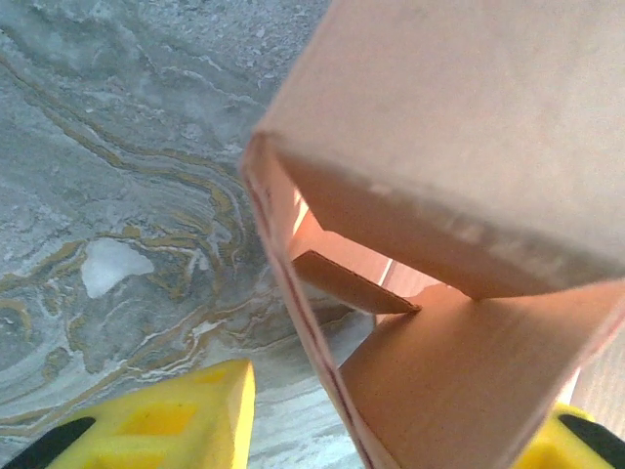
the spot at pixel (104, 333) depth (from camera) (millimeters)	123
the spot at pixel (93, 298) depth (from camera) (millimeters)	124
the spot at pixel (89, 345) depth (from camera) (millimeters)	122
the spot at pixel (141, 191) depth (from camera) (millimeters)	131
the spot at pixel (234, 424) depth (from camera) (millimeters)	75
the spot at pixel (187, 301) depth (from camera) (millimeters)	131
